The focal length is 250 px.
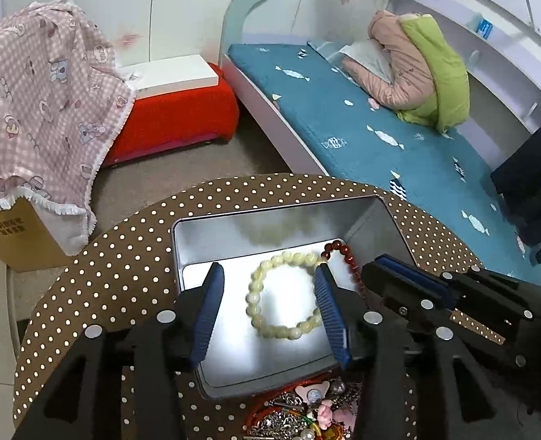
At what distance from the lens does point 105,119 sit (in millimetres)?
754

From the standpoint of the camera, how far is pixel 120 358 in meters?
0.064

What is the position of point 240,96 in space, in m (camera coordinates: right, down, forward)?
(-0.140, -0.573, 1.064)

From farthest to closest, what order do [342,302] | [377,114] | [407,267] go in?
1. [377,114]
2. [407,267]
3. [342,302]

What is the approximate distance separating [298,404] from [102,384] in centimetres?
13.9

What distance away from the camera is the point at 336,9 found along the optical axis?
109.9 cm

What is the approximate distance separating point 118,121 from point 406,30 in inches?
52.70

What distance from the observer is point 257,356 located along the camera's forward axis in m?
0.156

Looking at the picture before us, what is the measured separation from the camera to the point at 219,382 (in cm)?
14.0

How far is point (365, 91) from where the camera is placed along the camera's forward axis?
108.8cm

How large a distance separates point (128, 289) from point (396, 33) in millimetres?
1359

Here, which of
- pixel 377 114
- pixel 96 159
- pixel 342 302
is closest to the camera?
pixel 342 302

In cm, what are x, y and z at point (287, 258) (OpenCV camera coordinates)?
(1.4, 3.0, 19.7)

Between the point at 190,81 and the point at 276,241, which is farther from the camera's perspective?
the point at 190,81

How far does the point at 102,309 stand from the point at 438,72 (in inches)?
52.66

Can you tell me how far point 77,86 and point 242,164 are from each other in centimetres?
84.0

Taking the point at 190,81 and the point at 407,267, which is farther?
the point at 190,81

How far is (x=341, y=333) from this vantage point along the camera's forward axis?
7.6cm

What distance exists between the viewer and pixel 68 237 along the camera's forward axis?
1.969 ft

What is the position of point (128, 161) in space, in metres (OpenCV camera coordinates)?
(-0.693, -0.278, 1.065)

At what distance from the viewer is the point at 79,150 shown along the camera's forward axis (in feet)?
2.211

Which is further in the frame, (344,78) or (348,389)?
(344,78)

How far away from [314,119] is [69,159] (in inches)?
33.49
